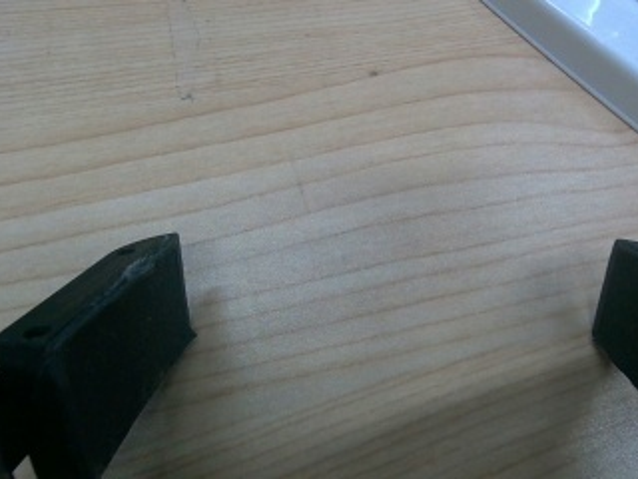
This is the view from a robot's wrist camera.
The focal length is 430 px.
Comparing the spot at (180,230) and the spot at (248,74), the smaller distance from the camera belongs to the spot at (180,230).
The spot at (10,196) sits 116 millimetres from the camera.
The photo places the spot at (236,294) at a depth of 102 millimetres.
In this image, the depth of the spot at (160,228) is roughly 110 millimetres.
